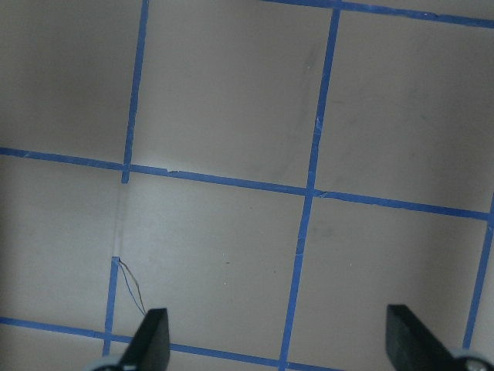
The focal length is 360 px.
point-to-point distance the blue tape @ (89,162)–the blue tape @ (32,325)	25 centimeters.
